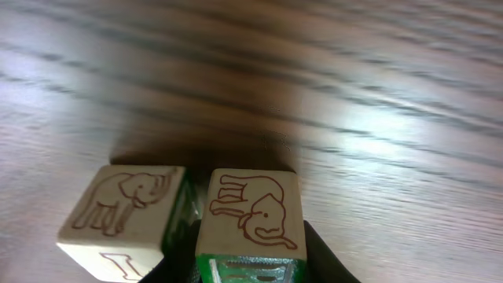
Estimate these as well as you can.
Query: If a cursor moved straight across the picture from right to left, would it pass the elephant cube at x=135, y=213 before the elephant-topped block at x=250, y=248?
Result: No.
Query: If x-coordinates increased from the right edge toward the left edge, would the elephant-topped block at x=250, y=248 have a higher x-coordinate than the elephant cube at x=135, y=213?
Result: No.
